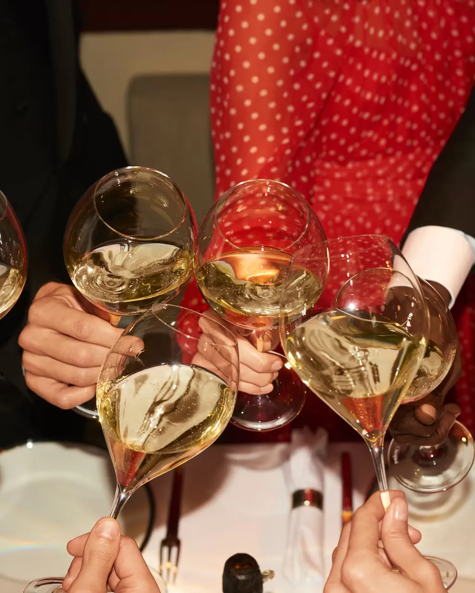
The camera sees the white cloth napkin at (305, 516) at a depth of 80.7 cm.
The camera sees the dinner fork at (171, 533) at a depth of 80.4 cm.
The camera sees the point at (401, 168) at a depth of 109.9 cm.
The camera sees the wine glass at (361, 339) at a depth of 64.8 cm.
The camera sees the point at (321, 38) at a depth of 102.3 cm.
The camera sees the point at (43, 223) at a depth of 101.9 cm.
